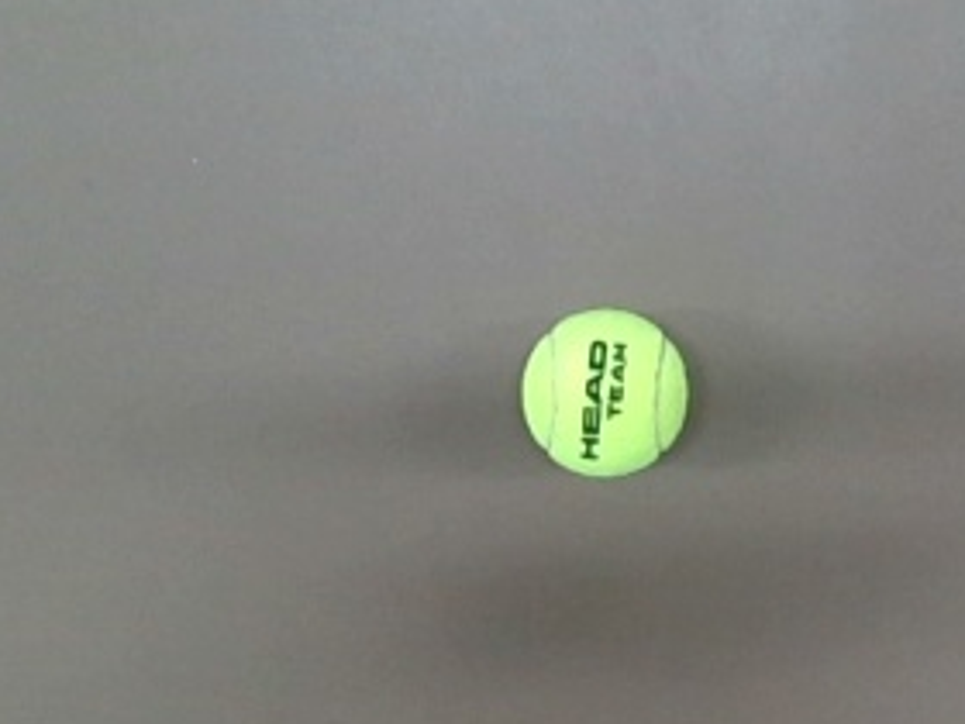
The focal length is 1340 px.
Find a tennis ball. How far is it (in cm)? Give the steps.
Location: (604, 398)
Opposite edges: (522, 393), (691, 393)
Apparent size = 691 - 522 = 169 px
Real size ≈ 6.6 cm
Distance from the camera = focal length · real size / apparent size = 1340 · 6.6 / 169 = 52.3 cm
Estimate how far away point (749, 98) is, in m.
0.546
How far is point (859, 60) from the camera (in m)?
0.542
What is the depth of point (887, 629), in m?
0.591
